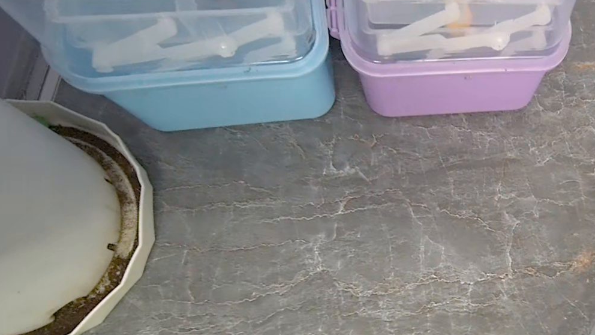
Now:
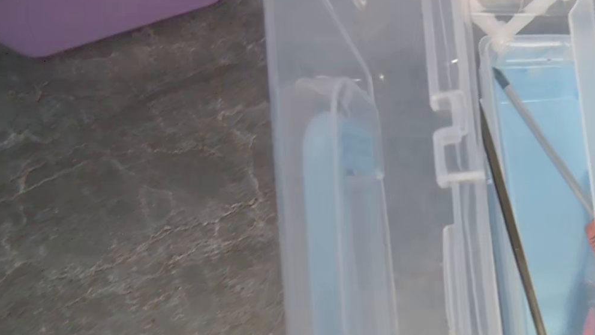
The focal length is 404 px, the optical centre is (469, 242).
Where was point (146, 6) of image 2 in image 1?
[477, 102]
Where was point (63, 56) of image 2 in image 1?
[398, 119]
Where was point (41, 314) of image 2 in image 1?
[322, 316]
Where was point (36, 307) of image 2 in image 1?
[320, 309]
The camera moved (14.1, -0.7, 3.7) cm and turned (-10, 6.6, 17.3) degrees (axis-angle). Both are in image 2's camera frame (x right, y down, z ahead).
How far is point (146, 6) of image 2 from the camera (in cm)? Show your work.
Match in image 1: (477, 102)
Lens distortion: small, but non-square pixels can throw off triangulation
Depth: about 26.2 cm
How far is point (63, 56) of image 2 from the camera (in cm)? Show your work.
Match in image 1: (398, 119)
Lens distortion: small, but non-square pixels can throw off triangulation
Depth: about 26.9 cm
